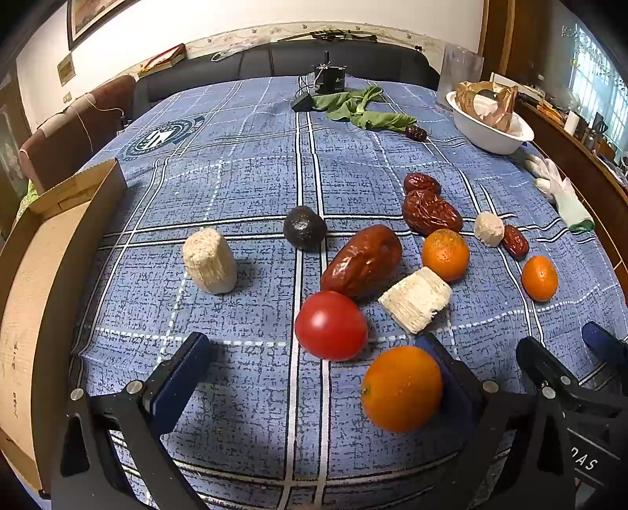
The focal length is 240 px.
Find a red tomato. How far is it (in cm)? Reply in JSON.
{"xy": [330, 326], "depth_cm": 9.3}
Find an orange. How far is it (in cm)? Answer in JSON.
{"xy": [402, 385], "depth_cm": 7.2}
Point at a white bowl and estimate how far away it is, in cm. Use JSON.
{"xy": [489, 139], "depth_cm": 22.3}
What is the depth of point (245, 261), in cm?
14.0
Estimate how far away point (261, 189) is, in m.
0.18
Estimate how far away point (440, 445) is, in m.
0.08
